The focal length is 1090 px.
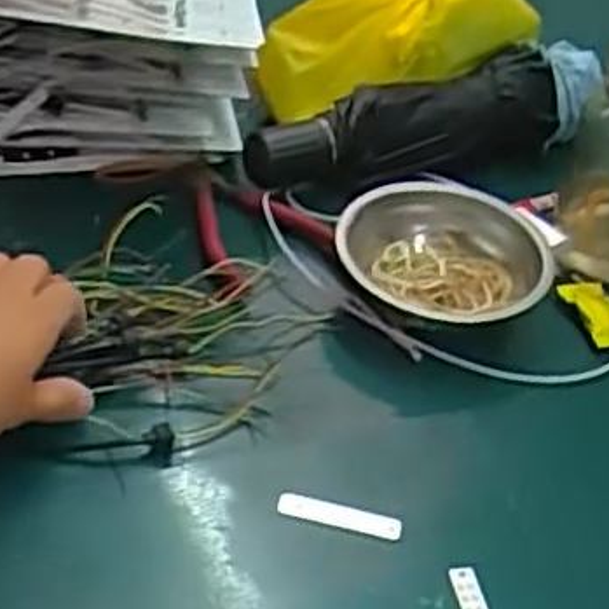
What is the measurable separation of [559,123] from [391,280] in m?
0.209

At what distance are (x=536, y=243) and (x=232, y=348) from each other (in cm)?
18.9

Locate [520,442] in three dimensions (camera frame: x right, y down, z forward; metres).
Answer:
(0.114, 0.073, 0.573)

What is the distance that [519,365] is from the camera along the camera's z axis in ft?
2.052

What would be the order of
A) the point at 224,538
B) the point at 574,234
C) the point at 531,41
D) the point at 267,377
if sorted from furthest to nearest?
the point at 531,41 → the point at 574,234 → the point at 267,377 → the point at 224,538

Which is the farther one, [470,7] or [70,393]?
[470,7]

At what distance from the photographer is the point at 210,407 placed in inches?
22.94

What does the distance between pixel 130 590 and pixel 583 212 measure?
378mm

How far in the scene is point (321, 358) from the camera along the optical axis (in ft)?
2.005

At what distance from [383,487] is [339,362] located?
94mm

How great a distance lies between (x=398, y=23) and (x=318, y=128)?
0.092 m

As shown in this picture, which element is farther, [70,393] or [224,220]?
[224,220]

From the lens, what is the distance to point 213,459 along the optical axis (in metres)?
0.551

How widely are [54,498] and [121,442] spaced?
0.046 meters

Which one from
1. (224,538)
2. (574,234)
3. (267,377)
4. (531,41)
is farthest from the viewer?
(531,41)

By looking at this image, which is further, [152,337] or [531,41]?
[531,41]

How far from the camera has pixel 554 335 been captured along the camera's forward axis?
2.111ft

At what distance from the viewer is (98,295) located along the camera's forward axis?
0.612 m

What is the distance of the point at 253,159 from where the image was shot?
2.387 feet

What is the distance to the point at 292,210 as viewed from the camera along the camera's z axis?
0.700 metres

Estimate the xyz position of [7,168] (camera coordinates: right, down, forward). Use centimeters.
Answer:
(-19.7, -9.0, 73.3)

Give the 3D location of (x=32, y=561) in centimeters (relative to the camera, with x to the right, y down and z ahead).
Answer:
(-12.2, 11.5, 48.1)

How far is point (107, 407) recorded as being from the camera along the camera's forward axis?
568 millimetres
